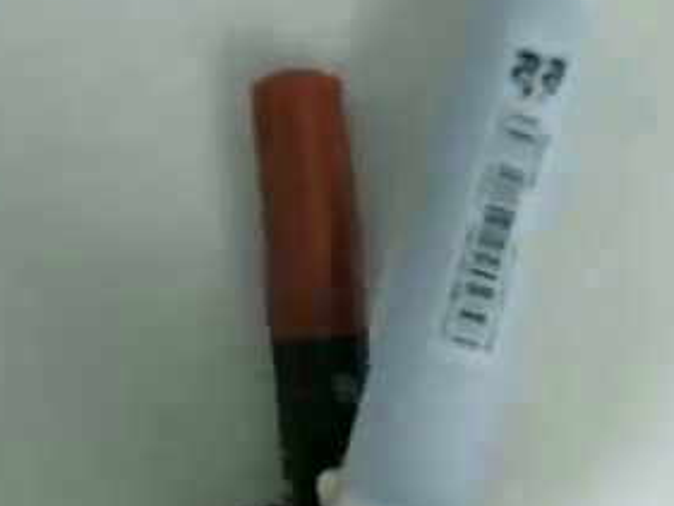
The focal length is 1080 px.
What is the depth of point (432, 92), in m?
0.12
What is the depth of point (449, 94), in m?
0.11
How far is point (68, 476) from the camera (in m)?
0.12
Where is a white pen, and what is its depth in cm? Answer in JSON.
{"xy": [442, 332], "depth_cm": 10.7}
